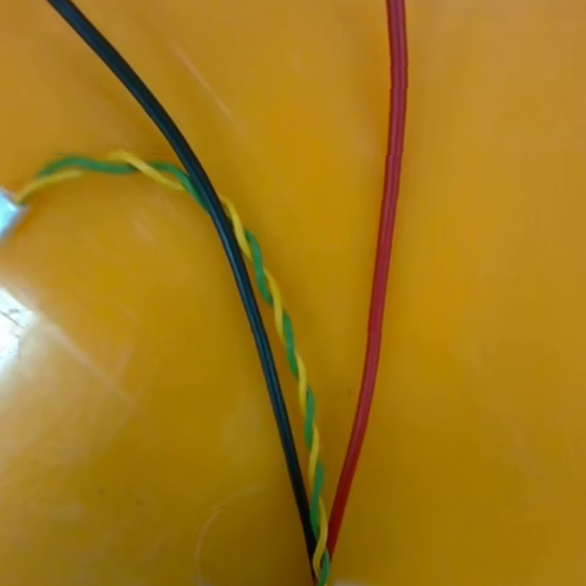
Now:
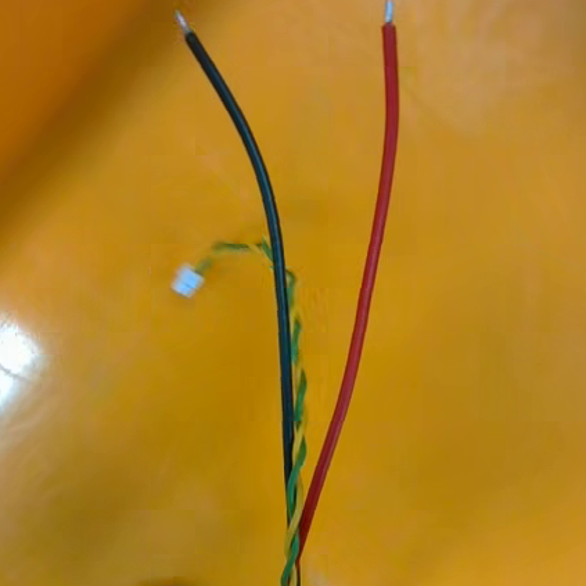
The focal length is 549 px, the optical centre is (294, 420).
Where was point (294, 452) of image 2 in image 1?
moved
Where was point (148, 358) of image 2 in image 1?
out of view
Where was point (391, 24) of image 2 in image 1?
out of view
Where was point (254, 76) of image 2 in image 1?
out of view
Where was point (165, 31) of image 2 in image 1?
out of view
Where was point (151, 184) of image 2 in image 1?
out of view
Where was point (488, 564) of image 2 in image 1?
[496, 565]
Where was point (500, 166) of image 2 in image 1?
out of view
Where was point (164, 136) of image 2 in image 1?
out of view
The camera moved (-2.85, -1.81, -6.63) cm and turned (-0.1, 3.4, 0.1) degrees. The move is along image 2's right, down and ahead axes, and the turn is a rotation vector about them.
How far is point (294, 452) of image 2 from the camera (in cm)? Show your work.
Match in image 1: it moved, so can't triangulate
Depth by eye ~ 14.4 cm
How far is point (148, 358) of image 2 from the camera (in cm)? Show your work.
Match in image 1: out of view, so can't triangulate
Depth by eye ~ 13.4 cm
